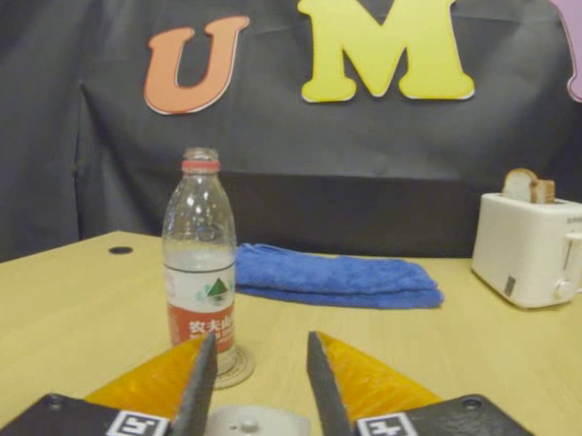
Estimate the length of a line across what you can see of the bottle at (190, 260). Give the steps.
True size ≈ 5.7 cm
Edge pixels: (164, 260), (235, 260)
Apparent size = 235 - 164 = 71 px
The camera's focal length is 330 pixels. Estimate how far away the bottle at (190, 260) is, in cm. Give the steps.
Distance = focal length · true size / apparent size = 330 · 5.7 / 71 = 26.5 cm
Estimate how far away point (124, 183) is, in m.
0.843
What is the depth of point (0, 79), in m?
0.707
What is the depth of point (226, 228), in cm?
25.4
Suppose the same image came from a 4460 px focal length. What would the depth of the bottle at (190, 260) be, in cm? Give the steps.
Distance = focal length · true size / apparent size = 4460 · 5.7 / 71 = 358.1 cm
